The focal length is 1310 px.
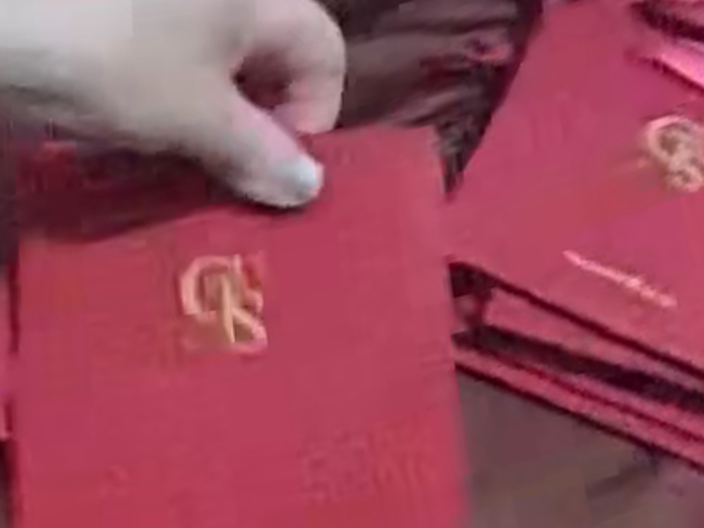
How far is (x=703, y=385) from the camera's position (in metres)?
0.500

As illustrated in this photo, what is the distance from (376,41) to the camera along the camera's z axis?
648mm

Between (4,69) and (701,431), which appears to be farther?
(701,431)

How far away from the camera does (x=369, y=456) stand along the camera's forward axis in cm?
49.5

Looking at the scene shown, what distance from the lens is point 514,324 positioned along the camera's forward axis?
0.501 m

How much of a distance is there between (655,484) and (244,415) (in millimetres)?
149

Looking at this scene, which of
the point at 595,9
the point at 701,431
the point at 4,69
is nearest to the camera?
the point at 4,69

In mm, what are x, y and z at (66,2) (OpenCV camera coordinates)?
(-78, -71, 351)

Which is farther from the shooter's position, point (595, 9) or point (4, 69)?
point (595, 9)

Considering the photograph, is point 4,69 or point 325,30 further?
point 325,30

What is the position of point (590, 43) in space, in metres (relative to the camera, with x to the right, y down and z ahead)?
(0.096, -0.090, 0.557)

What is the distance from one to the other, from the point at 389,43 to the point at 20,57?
323mm

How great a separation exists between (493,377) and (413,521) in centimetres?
6.2

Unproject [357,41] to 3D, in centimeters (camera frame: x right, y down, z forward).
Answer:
(0.2, -10.8, 64.8)

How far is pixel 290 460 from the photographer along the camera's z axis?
0.493 meters

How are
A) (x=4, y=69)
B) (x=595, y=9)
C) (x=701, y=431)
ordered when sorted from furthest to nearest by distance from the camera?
1. (x=595, y=9)
2. (x=701, y=431)
3. (x=4, y=69)

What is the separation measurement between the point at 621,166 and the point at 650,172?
13 mm

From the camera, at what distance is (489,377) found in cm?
50.2

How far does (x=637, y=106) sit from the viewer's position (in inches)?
21.38

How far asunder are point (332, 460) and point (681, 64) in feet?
0.713

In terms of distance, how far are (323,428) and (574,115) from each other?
6.20 inches

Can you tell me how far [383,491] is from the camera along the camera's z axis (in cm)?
49.7

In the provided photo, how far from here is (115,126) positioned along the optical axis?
0.373 meters
